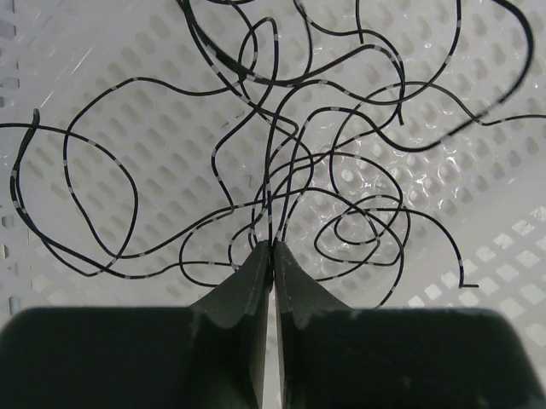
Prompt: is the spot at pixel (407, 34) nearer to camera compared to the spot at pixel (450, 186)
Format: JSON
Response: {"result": true}

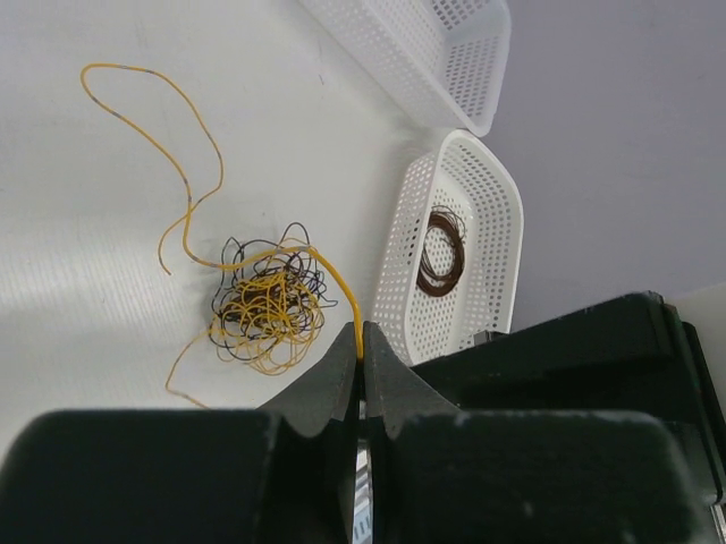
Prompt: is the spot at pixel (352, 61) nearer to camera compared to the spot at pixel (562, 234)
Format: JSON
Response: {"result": true}

